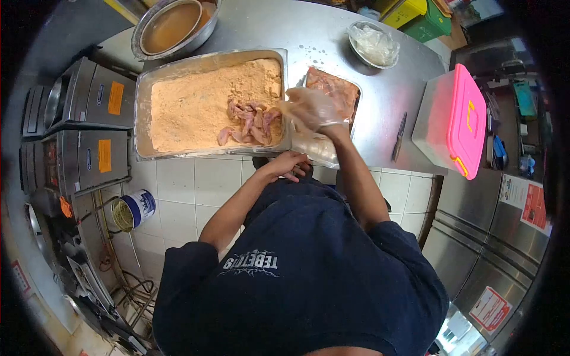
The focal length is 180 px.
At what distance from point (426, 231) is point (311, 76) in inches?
74.93

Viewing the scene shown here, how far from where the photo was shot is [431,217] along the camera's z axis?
137.6cm

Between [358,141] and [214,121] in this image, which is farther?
[358,141]

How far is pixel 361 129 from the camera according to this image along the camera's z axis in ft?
2.02

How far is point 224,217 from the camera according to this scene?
16.15 inches

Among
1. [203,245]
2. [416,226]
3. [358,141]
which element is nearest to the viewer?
[203,245]

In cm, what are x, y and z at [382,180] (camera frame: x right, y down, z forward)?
(94.6, 0.5, 147.2)

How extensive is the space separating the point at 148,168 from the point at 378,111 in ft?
5.67

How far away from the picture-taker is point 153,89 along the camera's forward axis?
19.91 inches

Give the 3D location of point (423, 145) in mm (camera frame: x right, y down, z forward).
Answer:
(596, -138, 572)

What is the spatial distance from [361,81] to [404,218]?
1.57m

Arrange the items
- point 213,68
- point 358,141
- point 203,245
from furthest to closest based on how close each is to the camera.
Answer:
point 358,141 → point 213,68 → point 203,245

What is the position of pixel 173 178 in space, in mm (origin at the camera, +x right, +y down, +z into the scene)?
(-889, -8, 1380)

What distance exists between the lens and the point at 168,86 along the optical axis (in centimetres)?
52.9

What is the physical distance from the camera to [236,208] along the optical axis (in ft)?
1.38

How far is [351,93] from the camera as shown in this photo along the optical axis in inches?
20.36

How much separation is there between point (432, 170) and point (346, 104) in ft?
1.83

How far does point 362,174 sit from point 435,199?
1.79 m

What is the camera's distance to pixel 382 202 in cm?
34.9

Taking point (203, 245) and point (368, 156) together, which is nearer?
point (203, 245)

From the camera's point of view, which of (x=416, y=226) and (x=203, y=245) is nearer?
(x=203, y=245)

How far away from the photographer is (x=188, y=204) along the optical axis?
140.8 cm

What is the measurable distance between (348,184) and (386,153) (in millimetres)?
419
